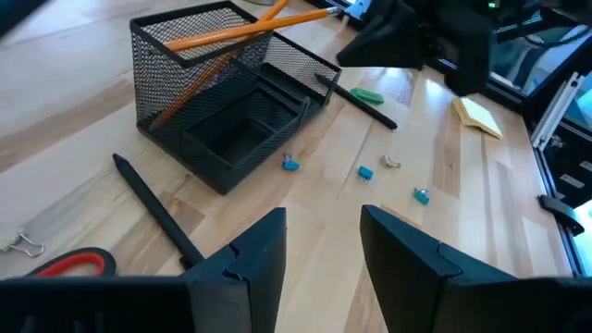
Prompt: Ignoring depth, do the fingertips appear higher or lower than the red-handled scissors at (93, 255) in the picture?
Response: higher

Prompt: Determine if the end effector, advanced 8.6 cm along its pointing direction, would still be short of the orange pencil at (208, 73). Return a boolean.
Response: true

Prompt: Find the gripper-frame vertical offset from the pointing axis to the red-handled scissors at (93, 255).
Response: down: 5.8 cm

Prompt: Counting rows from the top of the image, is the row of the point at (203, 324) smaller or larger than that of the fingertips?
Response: larger

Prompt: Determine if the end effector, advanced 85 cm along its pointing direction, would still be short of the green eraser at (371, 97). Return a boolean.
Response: false

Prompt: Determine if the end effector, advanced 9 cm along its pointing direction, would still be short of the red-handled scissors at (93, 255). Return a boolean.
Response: false

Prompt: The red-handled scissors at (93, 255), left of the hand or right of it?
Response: left

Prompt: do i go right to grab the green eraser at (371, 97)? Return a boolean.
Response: true

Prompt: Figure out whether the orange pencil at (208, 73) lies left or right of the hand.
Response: left

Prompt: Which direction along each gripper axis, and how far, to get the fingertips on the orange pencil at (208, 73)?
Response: left: 7.7 cm, up: 4.7 cm, forward: 13.7 cm

